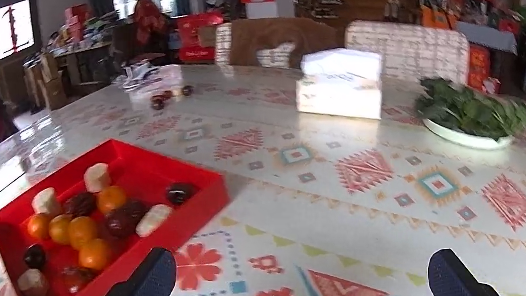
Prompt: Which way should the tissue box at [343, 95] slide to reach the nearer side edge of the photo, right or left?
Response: Right.

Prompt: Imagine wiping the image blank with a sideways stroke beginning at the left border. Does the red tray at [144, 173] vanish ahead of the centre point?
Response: Yes.

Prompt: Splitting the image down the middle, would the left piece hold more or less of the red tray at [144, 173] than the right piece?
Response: More.

